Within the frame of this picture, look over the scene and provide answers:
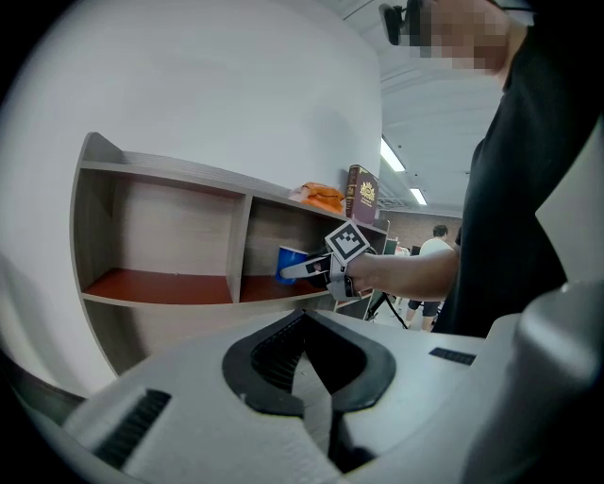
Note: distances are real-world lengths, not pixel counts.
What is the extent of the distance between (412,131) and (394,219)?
360.2 cm

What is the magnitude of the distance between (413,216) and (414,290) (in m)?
5.276

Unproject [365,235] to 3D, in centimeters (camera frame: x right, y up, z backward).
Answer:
(29.2, 2.0, -62.7)

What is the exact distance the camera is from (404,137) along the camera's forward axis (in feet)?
5.374

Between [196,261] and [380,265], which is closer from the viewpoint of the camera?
[380,265]

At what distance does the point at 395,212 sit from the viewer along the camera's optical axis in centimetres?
452.4

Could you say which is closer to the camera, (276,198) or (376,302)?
(276,198)

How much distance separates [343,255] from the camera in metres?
0.259

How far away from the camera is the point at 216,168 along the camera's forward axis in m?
0.284

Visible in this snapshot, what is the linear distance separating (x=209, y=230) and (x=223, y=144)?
0.216 meters

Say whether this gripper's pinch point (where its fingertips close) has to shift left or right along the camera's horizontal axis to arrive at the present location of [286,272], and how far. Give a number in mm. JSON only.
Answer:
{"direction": "left", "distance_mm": 41}

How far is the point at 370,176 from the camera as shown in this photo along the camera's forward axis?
523 millimetres

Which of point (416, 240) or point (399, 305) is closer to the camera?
point (399, 305)

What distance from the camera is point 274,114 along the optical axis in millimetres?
336

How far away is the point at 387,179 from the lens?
3.164 metres

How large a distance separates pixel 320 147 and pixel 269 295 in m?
0.490

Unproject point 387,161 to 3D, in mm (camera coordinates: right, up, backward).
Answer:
(1285, 1200, -1812)

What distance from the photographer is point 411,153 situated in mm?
1938

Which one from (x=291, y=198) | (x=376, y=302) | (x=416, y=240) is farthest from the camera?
(x=416, y=240)

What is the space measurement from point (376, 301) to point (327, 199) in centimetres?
105.4

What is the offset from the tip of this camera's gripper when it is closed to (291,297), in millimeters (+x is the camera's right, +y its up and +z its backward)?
(-35, -81, -211)

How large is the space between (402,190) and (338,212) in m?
4.335

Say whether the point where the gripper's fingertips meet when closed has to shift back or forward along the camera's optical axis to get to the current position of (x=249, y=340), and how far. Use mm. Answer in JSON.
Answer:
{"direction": "back", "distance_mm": 46}

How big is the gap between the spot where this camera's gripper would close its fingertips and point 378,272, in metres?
0.201

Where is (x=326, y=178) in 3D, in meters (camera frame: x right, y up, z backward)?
(0.084, 0.223, -0.483)

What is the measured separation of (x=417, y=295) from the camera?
208 millimetres

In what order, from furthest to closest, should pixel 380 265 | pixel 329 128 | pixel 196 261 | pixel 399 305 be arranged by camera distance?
pixel 399 305 → pixel 329 128 → pixel 196 261 → pixel 380 265
